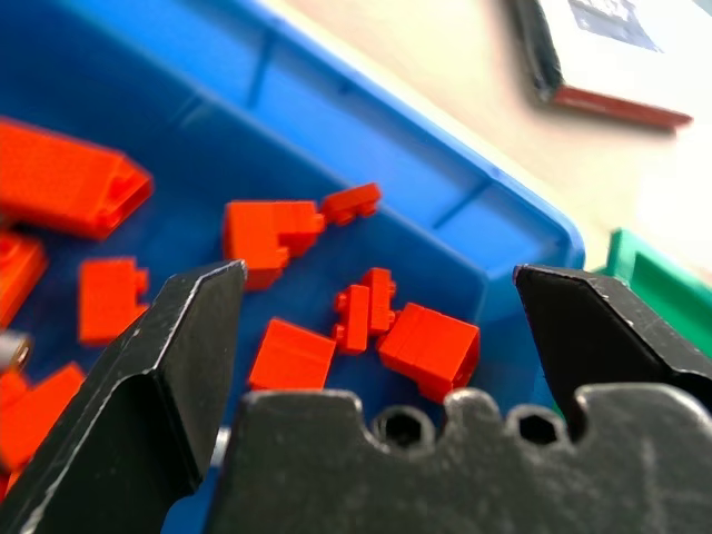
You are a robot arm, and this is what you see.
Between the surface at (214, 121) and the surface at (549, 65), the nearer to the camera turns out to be the surface at (214, 121).
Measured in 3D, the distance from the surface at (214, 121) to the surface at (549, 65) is 23.4 centimetres.
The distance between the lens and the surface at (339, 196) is 20.1 centimetres.
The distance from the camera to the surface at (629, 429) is 4.9 centimetres.
